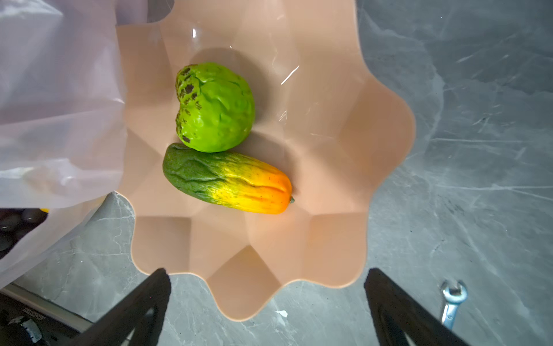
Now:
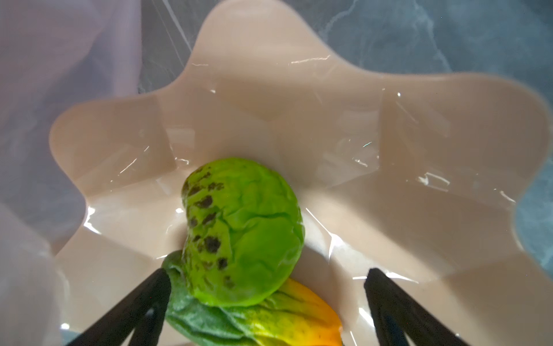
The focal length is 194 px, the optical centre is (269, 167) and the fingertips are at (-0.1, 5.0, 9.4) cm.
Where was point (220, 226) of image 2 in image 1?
[194, 82]
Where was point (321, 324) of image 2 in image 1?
[271, 172]
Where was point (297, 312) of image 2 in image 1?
[254, 165]
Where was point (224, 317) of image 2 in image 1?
[205, 167]
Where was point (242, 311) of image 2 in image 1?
[216, 162]
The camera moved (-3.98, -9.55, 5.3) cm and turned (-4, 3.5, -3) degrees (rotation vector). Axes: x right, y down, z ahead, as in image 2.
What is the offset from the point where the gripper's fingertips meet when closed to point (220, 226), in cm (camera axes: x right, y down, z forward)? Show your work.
Same point in image 1: (194, 82)
Lens distortion: small, but non-square pixels can throw off triangulation
Depth: about 8.3 cm
Right of the camera: about -2.1 cm
Down from the camera: about 2.3 cm
From the fingertips = (right, down, depth) - fingertips = (-2.1, 2.3, 8.3) - (-0.1, 5.0, 9.4) = (-2.0, -2.7, -1.1) cm
Between the fingers? no
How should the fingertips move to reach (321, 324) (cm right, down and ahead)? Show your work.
Same point in image 1: (271, 172)
Lens distortion: small
With the camera's turn undone = (271, 172) rotated by (4, -3.5, 3) degrees = (259, 158)
Shift in y = 158 - 324 = -166 px
Pixels from centre = 158 - 167 = -9 px
Depth = (focal length * move down - pixels from centre * move ahead) / shift = (194 * (-9.55) - (-9) * 5.3) / (-166) = (-1852.7 - (-47.7)) / (-166) = -1805 / (-166) = 10.9 cm
Right of the camera: about 2.9 cm
Down from the camera: about 8.3 cm
From the fingertips = (right, down, depth) - fingertips = (2.9, 8.3, 10.9) - (-0.1, 5.0, 9.4) = (3.0, 3.3, 1.5) cm
Between the fingers? no
